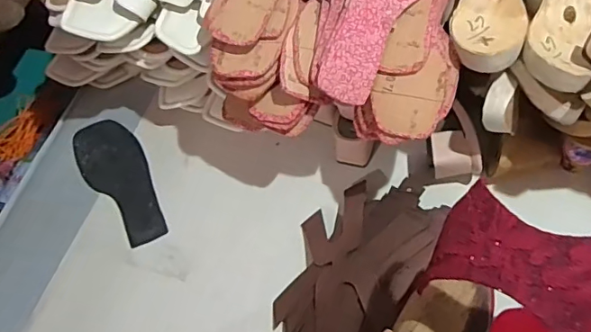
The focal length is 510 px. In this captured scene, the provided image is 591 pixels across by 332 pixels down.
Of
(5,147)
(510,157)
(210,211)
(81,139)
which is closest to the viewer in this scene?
(510,157)

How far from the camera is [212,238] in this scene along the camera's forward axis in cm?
67.7

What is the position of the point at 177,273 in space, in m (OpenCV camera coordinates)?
(-0.142, 0.131, 0.665)

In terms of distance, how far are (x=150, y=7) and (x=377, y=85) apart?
29.3 cm

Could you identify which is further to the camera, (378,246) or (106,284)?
(106,284)

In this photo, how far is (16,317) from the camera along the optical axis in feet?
2.181

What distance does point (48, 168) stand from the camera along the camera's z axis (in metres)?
0.756

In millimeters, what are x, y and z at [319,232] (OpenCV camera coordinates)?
(32, 81, 642)

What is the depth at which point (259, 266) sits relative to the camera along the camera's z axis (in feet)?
2.122

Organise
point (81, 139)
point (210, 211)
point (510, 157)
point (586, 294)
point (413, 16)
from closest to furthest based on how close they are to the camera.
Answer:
1. point (586, 294)
2. point (413, 16)
3. point (510, 157)
4. point (210, 211)
5. point (81, 139)

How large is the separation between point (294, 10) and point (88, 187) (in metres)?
0.378

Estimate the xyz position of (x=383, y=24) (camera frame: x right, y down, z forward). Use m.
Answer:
(0.096, -0.154, 0.537)

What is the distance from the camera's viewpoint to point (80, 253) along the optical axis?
680 millimetres

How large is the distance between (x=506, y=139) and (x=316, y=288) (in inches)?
11.46

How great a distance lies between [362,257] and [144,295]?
26.9 centimetres

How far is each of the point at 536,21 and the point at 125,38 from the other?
18.78 inches

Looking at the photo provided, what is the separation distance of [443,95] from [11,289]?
0.559 meters

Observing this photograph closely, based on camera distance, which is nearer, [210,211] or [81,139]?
[210,211]

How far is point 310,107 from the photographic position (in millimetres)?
564

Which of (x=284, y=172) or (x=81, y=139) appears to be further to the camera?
(x=81, y=139)

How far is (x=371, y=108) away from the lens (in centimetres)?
54.5

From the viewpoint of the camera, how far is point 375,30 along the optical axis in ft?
1.753

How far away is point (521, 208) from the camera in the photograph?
0.628 meters
